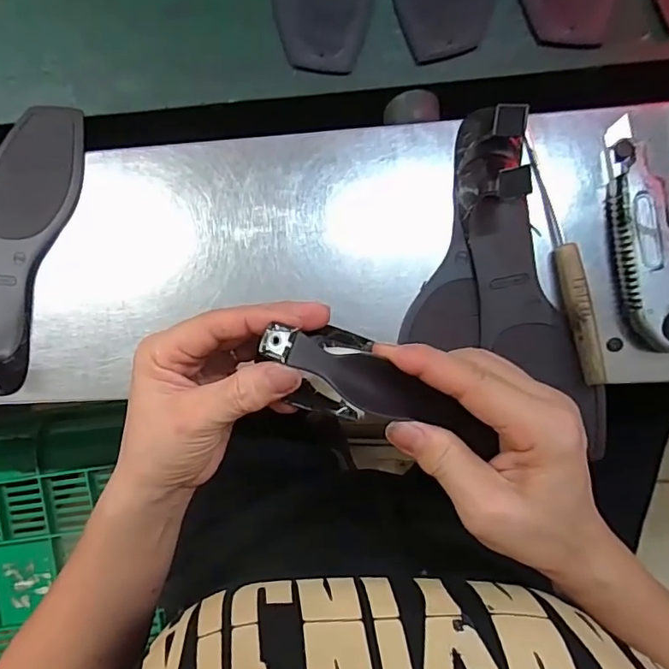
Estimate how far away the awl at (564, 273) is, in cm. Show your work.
Opposite edges: (529, 132), (592, 385)
Real span ≈ 18.2 cm
Apparent span = √((592 − 529)² + (385 − 132)²) = 261 px
Focal length ≈ 520 px
Depth = focal length × real span ÷ apparent span = 520 × 18.2 ÷ 261 = 36.3 cm
